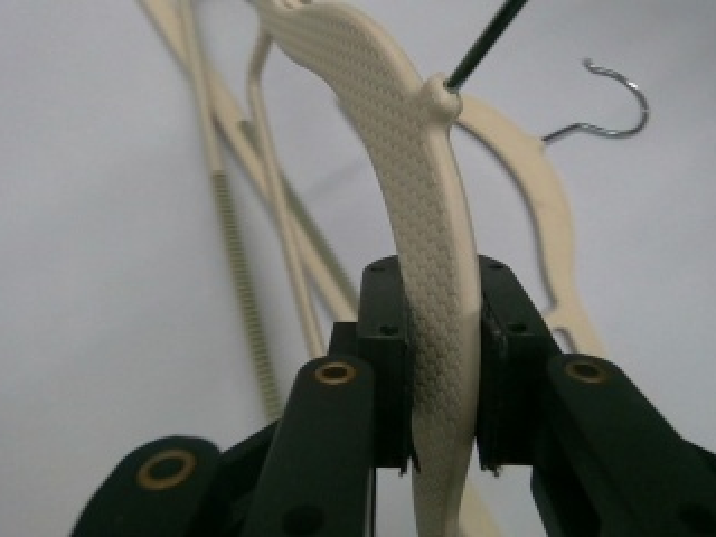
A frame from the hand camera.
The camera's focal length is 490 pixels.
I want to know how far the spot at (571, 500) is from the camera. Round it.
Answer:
6 cm
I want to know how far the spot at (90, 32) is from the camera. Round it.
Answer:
25 cm
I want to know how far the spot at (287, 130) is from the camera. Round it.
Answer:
23 cm
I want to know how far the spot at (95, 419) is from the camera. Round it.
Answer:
18 cm
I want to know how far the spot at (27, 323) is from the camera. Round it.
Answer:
19 cm
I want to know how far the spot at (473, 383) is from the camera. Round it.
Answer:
8 cm
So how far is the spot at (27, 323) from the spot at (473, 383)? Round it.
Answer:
18 cm
